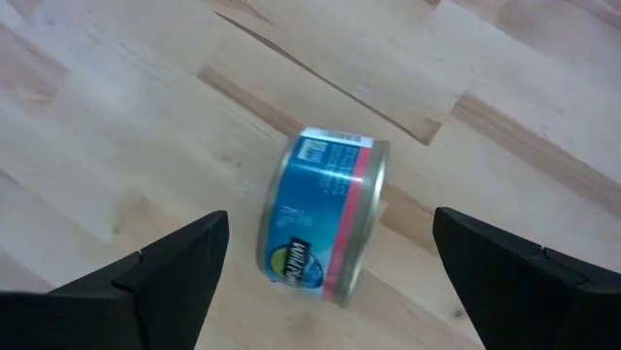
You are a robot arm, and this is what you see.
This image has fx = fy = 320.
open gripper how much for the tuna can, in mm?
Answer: About 43 mm.
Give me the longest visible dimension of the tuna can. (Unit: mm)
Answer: About 72 mm.
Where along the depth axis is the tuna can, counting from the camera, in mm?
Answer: About 127 mm.
